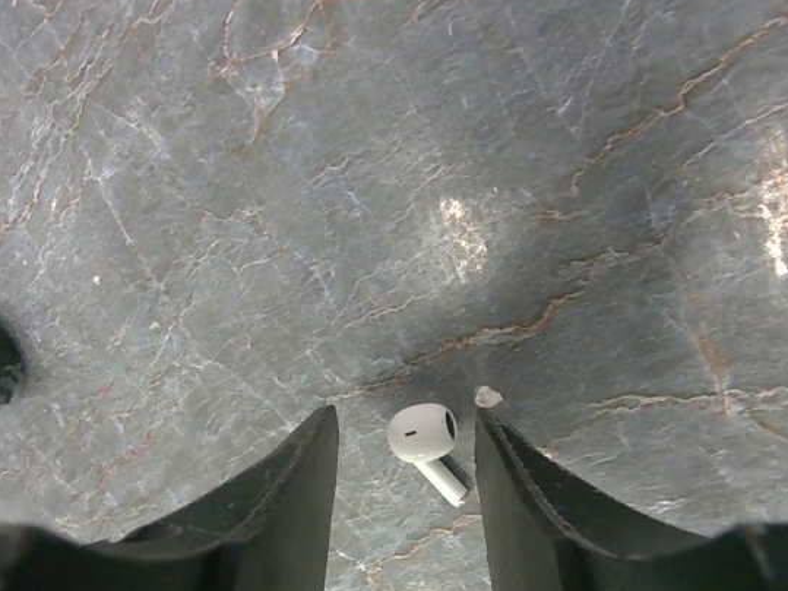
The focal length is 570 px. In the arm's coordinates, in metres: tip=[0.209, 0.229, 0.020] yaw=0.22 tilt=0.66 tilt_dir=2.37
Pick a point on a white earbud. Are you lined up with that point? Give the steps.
White earbud: at (423, 430)
Spot straight below the gripper: (408, 420)
Gap right in the picture ≈ 0.005 m
Gap up in the picture ≈ -0.002 m
Picture right, in the arm's axes = (cos(yaw), sin(yaw)) = (cos(0.22), sin(0.22)) = (0.976, 0.218)
Picture up, in the arm's axes = (-sin(yaw), cos(yaw)) = (-0.218, 0.976)
Move = gap right × picture right + gap up × picture up = 0.005 × (0.976, 0.218) + (-0.002) × (-0.218, 0.976) = (0.005, -0.001) m
Goal = tip + move = (0.209, 0.229) + (0.005, -0.001) = (0.214, 0.228) m
Distance to move = √(0.005² + (-0.001)²) = 0.005 m
Lined up (within 0.02 m)? 0.005 < 0.02, so yes
